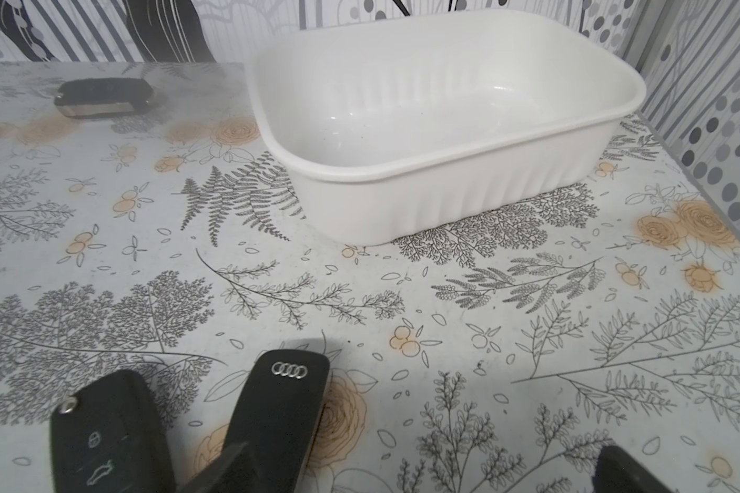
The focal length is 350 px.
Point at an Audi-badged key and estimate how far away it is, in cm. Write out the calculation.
Position in the image: (279, 441)
Edges: (228, 427), (310, 453)
Span in pixels = sqrt((310 - 228)^2 + (453 - 427)^2) = 86 px
Actual span: about 3.5 cm
Depth = focal length * actual span / span in pixels = 350 * 3.5 / 86 = 14.2 cm
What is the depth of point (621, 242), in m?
0.239
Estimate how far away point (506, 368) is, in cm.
18.1
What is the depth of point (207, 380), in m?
0.172
